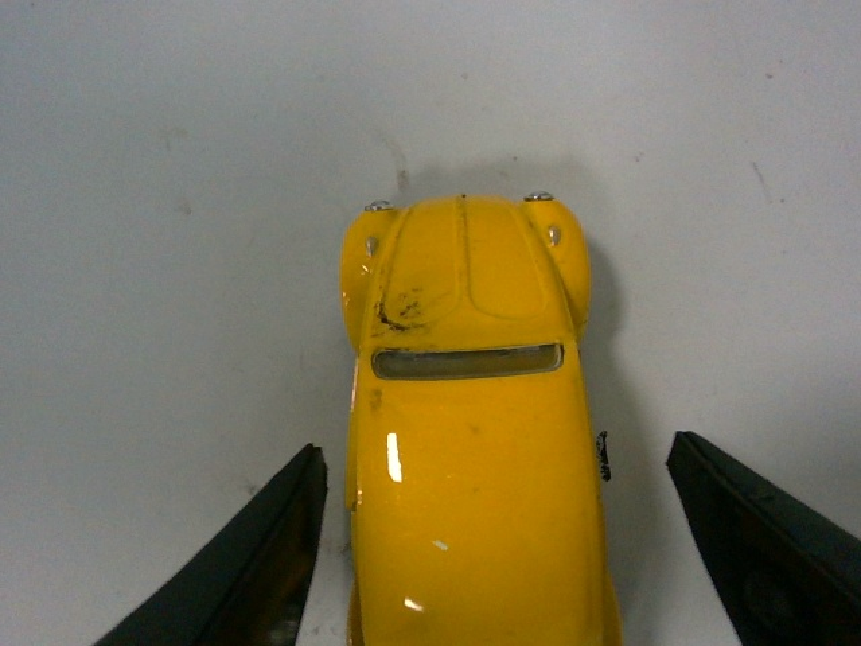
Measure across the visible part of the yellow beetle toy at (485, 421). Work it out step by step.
Actual size ≈ 3.8 cm
Edge pixels: (349, 424), (590, 419)
Size in pixels = √((590 − 349)² + (424 − 419)²) = 241 px
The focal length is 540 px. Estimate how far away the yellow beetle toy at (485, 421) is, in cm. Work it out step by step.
Depth = focal length × actual size / size in pixels = 540 × 3.8 / 241 = 8.5 cm
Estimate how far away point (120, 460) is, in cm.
11.2
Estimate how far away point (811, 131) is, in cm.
13.2
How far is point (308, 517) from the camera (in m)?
0.10
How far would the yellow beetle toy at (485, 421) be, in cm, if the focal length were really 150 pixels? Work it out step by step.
Depth = focal length × actual size / size in pixels = 150 × 3.8 / 241 = 2.4 cm
